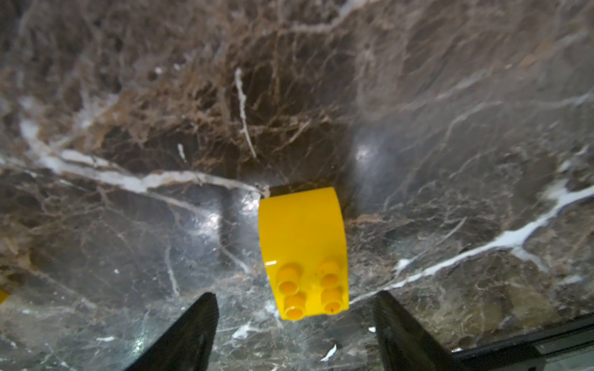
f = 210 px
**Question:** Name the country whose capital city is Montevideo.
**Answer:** Montevideo is the capital of Uruguay.

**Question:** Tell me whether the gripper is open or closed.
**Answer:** It is open.

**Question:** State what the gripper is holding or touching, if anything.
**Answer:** The gripper doesn't appear to be holding anything.

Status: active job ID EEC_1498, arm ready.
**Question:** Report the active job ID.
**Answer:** EEC_1498

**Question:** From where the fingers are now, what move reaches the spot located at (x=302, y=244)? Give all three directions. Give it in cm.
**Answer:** 0.2 cm to the right, 3.5 cm up and 0.3 cm back

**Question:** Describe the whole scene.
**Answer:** A yellow toy building brick with a curved, smooth end and four studs lies on a dark brown and grey marble-patterned surface with white veins. Two dark gripper fingers reach in from the bottom edge, and a bit of something yellow shows at the left edge.

